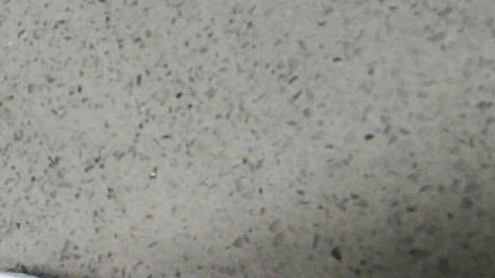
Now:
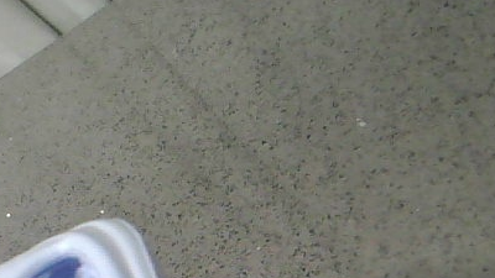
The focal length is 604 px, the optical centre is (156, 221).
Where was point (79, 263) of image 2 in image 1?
moved
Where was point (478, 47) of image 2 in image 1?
[114, 62]
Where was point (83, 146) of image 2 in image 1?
out of view
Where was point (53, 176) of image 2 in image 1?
out of view
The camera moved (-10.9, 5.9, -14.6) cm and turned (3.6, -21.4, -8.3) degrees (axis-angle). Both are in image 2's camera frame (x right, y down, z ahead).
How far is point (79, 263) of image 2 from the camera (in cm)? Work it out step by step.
Same point in image 1: it moved, so can't triangulate
Depth ~ 13.9 cm
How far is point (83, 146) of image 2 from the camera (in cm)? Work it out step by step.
Same point in image 1: out of view, so can't triangulate
Depth ~ 52.8 cm
